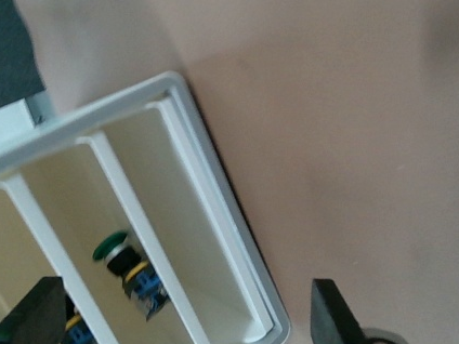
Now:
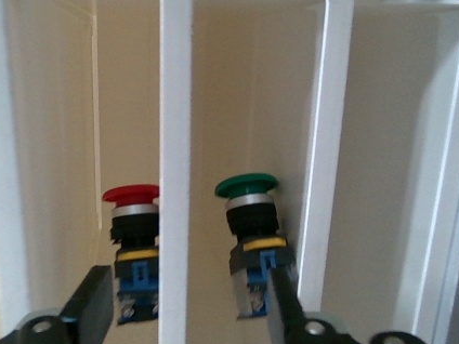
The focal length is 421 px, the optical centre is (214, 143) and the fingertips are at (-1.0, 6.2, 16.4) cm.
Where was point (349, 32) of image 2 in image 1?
[110, 149]
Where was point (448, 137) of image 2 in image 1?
[190, 166]
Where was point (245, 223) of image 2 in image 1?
[119, 266]
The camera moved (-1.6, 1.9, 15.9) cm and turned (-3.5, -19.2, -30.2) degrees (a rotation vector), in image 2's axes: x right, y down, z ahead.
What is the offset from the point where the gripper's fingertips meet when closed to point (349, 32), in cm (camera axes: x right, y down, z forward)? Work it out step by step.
In image 1: (110, 149)
Lens distortion: small
Without the rotation = (110, 149) rotated by (3.5, 19.2, 30.2) degrees = (264, 108)
Parallax in x = 264 - 349 = -85 px
Pixels from centre = 264 - 214 = 50 px
Depth = (focal length * move right - pixels from centre * move ahead) / parallax = (421 * (-1.6) - 50 * 15.9) / (-85) = (-673.6 - 795) / (-85) = -1468.6 / (-85) = 17.3 cm
Right of the camera = (x - centre x) * depth / focal length = (349 - 214) * 17.3 / 421 = 5.5 cm
Down from the camera = (y - centre y) * depth / focal length = (32 - 143) * 17.3 / 421 = -4.6 cm
From the fingertips = (right, down, depth) - fingertips = (5.5, -4.6, 17.3) - (-1.0, 6.2, 16.4) = (6.5, -10.8, 0.9) cm
Between the fingers? no
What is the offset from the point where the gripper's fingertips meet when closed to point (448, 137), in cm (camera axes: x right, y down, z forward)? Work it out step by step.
In image 1: (190, 166)
Lens distortion: small
Without the rotation = (190, 166) rotated by (3.5, 19.2, 30.2) degrees = (325, 163)
Parallax in x = 325 - 448 = -123 px
Pixels from centre = 325 - 214 = 111 px
Depth = (focal length * move right - pixels from centre * move ahead) / parallax = (421 * (-1.6) - 111 * 15.9) / (-123) = (-673.6 - 1764.9) / (-123) = -2438.5 / (-123) = 19.8 cm
Right of the camera = (x - centre x) * depth / focal length = (448 - 214) * 19.8 / 421 = 11.0 cm
Down from the camera = (y - centre y) * depth / focal length = (137 - 143) * 19.8 / 421 = -0.3 cm
From the fingertips = (right, down, depth) - fingertips = (11.0, -0.3, 19.8) - (-1.0, 6.2, 16.4) = (12.0, -6.5, 3.4) cm
Between the fingers? no
